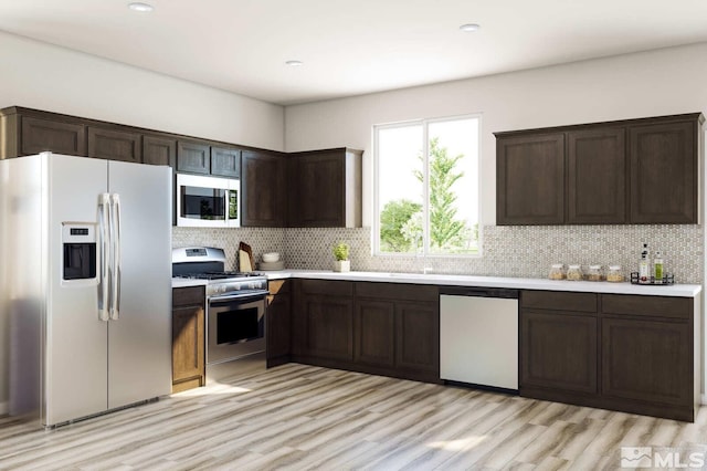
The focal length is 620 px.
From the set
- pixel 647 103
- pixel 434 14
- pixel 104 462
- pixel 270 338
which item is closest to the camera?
pixel 104 462

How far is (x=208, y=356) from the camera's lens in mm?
5316

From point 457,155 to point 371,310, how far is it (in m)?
1.73

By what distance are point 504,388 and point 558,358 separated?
52 centimetres

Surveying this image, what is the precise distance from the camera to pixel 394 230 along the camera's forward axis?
21.2ft

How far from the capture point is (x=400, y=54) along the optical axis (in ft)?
16.9

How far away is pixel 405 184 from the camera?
6.42 metres

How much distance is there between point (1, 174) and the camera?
446 centimetres

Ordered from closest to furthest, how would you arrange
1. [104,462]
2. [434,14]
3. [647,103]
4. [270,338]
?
1. [104,462]
2. [434,14]
3. [647,103]
4. [270,338]

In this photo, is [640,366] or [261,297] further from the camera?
[261,297]

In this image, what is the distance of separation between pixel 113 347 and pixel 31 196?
119cm

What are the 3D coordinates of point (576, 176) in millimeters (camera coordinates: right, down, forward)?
(1812, -481, 5070)

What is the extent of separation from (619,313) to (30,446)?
4031 mm

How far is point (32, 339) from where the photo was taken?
4223mm

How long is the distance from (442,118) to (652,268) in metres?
2.37

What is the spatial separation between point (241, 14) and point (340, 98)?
260cm

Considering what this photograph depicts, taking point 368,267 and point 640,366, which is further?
point 368,267

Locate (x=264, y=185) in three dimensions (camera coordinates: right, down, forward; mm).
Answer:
(-936, -529, 6555)

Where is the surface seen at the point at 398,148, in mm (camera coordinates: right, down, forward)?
(466, -903, 6488)

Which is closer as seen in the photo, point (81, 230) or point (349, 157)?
point (81, 230)

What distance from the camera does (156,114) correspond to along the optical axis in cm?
575

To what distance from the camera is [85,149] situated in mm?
4820

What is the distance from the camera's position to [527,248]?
5.57 metres
